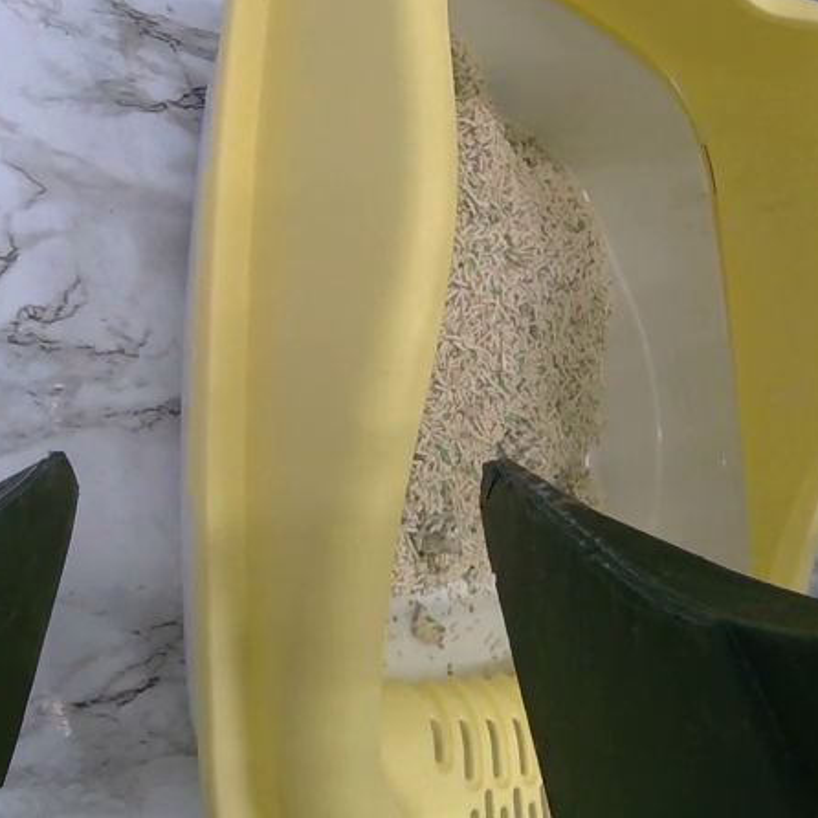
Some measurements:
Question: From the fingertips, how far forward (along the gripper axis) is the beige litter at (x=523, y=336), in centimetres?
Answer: Roughly 16.9 cm ahead of the tips.

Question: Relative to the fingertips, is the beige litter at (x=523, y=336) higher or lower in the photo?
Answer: In the photo, the beige litter at (x=523, y=336) appears higher than the fingertips.

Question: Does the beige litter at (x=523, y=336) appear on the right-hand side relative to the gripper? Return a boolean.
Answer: true

